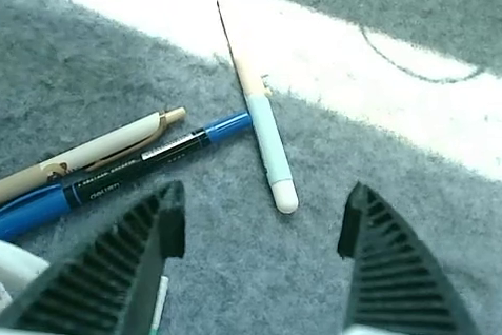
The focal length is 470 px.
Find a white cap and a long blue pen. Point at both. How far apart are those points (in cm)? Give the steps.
White cap: at (285, 197), depth ≈ 23.1 cm
Long blue pen: at (44, 204), depth ≈ 22.4 cm
Gap across the image ≈ 11.5 cm
Depth gap = 23.1 − 22.4 = 0.7 cm
Distance = √(gap across the image² + depth gap²) = √(11.5² + 0.7²) = 11.5 cm
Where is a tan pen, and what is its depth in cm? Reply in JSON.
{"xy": [115, 144], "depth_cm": 24.0}
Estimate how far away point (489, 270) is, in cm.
23.1
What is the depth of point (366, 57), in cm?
28.1
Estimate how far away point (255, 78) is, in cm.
26.8
